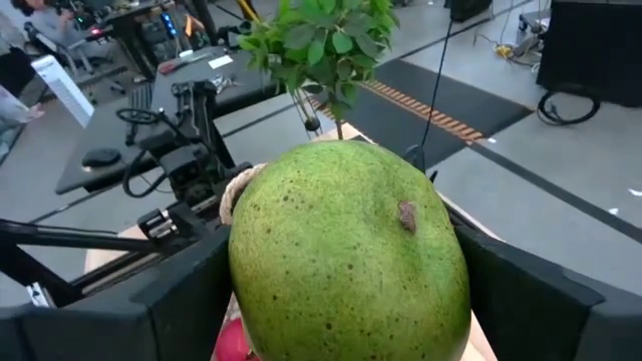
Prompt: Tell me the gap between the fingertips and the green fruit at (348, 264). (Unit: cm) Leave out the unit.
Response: 3.4

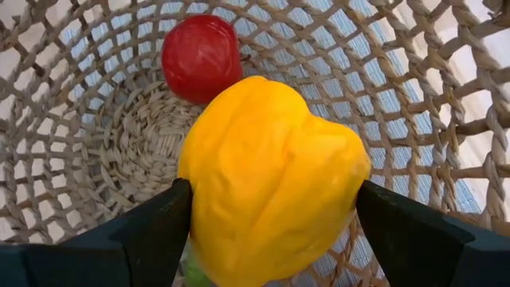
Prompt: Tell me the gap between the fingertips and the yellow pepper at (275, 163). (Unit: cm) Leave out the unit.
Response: 2.5

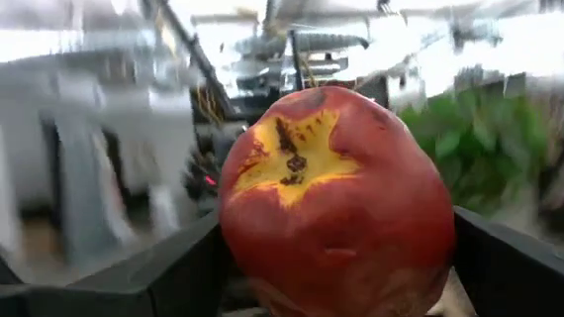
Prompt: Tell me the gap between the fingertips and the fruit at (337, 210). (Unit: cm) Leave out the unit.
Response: 3.6

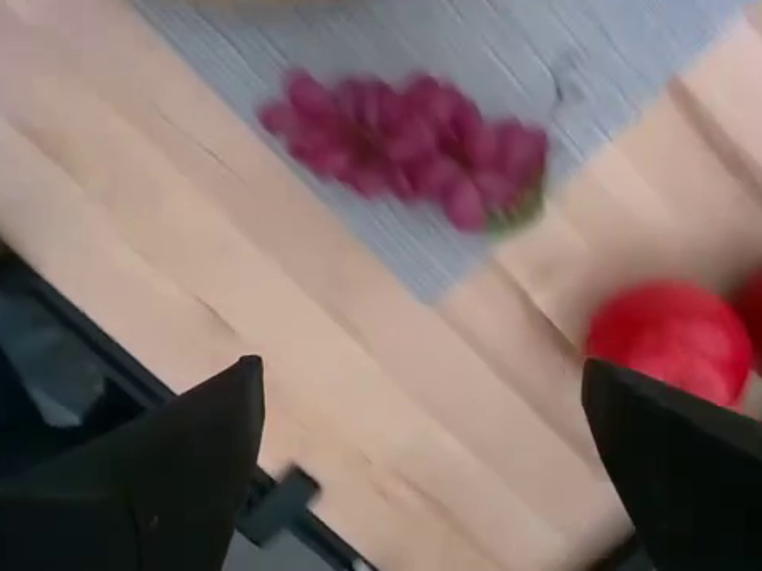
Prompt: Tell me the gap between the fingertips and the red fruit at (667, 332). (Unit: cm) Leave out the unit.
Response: 18.8

